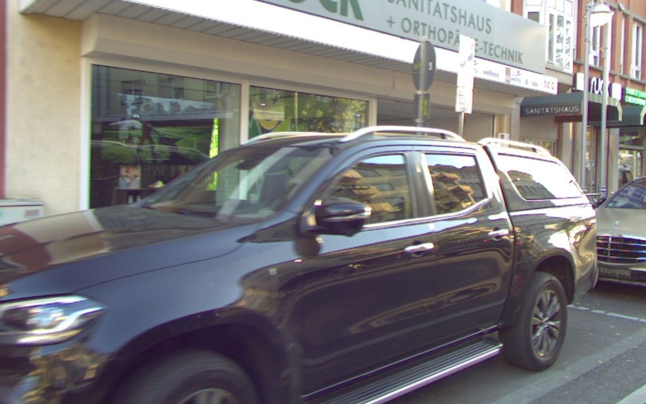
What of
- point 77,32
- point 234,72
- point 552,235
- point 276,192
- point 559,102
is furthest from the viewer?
point 559,102

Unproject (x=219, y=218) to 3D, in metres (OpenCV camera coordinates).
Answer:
(-0.54, 0.08, 2.88)

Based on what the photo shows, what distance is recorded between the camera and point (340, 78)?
7.91 metres

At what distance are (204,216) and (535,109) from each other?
10.3 meters

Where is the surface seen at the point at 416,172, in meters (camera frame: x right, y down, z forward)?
(0.58, -0.18, 3.50)

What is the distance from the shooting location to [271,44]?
23.0ft

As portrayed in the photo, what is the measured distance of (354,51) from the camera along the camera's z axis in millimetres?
7369

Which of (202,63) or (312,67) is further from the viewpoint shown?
(312,67)

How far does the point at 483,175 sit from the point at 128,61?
4.27 metres

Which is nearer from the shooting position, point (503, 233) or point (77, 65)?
point (503, 233)

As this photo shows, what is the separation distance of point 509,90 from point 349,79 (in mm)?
4309

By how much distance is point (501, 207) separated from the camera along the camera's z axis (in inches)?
160

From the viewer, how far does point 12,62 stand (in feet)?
18.0

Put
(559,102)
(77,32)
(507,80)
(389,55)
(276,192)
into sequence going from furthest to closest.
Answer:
(559,102), (507,80), (389,55), (77,32), (276,192)

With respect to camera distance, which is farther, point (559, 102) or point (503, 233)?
point (559, 102)

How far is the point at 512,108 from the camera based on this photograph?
36.3 feet

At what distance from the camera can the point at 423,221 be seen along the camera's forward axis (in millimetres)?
3407

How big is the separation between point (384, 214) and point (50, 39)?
4.25m

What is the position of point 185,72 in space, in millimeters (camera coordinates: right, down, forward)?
(-1708, -1543, 6715)

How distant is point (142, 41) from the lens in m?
5.86

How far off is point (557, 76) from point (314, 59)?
23.1 ft

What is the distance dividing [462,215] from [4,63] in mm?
4707

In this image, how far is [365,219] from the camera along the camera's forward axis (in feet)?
12.7
